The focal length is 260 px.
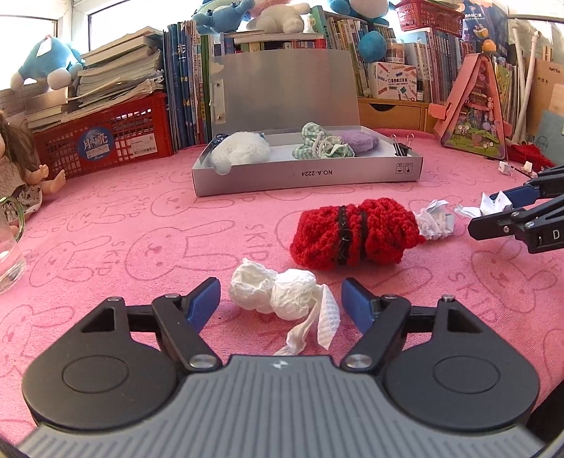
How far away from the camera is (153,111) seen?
471 millimetres

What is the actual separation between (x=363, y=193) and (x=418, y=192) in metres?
0.078

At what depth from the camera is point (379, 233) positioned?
160mm

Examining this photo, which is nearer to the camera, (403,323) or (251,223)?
(403,323)

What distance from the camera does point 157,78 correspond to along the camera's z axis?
0.412 metres

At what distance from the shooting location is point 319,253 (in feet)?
0.548

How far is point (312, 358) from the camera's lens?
0.062 meters

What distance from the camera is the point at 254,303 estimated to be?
142 mm

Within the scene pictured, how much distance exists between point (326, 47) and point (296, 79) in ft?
0.355

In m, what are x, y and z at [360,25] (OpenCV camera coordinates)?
(0.204, -0.508, 0.521)

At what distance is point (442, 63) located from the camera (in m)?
0.551

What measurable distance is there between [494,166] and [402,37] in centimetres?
47.1

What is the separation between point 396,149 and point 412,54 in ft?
1.315

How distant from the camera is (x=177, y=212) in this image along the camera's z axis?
28.2cm

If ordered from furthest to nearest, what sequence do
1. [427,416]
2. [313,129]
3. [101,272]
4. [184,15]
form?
1. [184,15]
2. [313,129]
3. [101,272]
4. [427,416]

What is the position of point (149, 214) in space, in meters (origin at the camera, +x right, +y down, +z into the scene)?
(-0.154, -0.009, 0.282)

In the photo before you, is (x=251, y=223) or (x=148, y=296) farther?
(x=251, y=223)
